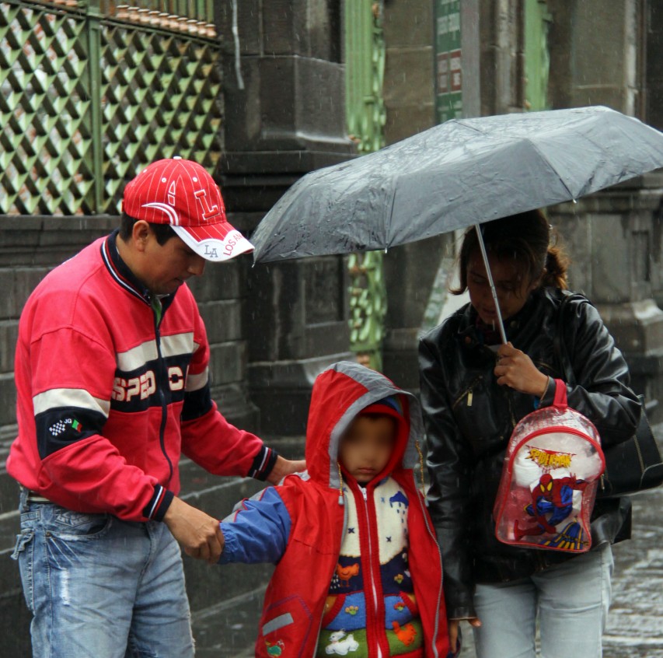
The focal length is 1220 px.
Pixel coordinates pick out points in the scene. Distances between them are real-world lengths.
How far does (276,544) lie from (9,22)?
318 centimetres

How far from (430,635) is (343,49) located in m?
4.85

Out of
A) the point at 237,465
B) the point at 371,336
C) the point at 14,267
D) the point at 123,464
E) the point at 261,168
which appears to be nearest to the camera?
the point at 123,464

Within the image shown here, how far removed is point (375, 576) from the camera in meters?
3.48

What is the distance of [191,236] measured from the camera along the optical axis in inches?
129

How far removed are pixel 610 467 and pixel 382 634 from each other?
80 centimetres

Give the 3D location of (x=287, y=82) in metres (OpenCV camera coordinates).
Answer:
(-0.25, -1.43, 7.06)

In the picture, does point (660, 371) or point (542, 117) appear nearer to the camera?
point (542, 117)

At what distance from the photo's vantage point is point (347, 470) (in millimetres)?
3602

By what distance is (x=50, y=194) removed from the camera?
5867mm

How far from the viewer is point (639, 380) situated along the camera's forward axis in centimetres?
1164

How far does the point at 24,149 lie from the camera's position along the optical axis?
5.68 metres

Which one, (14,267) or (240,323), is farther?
(240,323)

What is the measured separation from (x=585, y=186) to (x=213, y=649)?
11.3 feet

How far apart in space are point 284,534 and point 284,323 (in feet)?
12.3

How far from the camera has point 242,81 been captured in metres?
7.15

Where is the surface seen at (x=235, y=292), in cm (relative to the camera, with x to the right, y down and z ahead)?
(-56, -21, 704)

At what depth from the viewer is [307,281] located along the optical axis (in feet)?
23.8

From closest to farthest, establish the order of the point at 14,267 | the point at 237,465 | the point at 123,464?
the point at 123,464 < the point at 237,465 < the point at 14,267

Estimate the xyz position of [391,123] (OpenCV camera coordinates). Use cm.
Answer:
(50, -172, 1022)

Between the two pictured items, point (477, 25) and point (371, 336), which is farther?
point (371, 336)

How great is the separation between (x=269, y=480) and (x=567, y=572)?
1015mm

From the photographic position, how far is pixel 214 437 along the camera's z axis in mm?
3889
